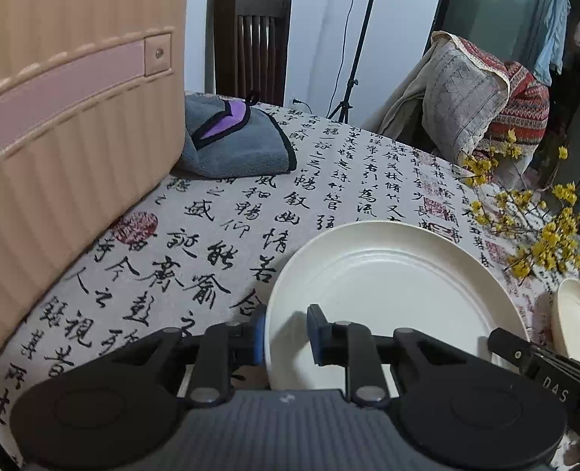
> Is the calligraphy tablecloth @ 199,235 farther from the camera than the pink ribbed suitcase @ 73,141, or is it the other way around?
the calligraphy tablecloth
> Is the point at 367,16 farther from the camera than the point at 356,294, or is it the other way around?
the point at 367,16
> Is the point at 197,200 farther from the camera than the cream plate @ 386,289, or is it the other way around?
the point at 197,200
